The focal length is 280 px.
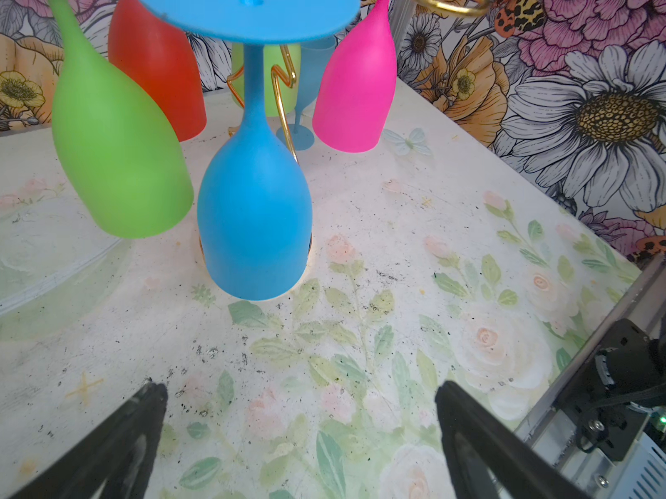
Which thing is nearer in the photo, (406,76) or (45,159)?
(45,159)

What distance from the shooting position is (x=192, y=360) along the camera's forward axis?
29.9cm

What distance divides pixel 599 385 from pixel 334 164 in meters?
0.463

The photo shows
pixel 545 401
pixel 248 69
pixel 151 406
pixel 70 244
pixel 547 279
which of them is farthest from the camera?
pixel 547 279

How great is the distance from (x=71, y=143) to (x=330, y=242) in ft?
1.040

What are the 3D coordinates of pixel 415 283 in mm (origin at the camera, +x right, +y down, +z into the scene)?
(115, 45, 424)

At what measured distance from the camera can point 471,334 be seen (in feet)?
1.317

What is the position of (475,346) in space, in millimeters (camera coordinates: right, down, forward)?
(181, 117, 393)

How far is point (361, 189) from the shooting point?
501mm

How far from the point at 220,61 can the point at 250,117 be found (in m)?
0.572

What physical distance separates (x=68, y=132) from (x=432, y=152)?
0.594 meters

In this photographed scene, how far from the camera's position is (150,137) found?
175 millimetres

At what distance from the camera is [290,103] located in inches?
12.88

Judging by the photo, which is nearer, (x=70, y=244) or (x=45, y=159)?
(x=70, y=244)

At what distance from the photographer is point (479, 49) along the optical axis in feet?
2.187

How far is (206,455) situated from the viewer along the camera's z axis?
0.262 m

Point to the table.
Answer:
(344, 346)

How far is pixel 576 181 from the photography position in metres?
0.633

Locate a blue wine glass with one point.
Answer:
(252, 216)
